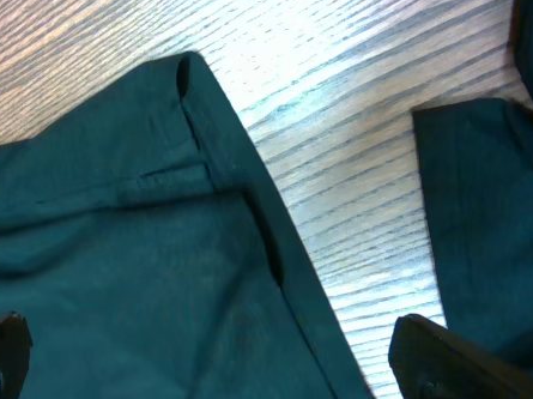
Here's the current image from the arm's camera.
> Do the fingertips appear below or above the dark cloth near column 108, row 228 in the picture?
Below.
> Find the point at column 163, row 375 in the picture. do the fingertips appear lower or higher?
Higher.
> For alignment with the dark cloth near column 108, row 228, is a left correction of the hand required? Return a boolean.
True
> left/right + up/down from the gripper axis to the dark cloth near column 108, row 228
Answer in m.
Left: 0.069m, down: 0.060m.
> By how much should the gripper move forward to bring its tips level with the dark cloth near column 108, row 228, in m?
~0.156m.
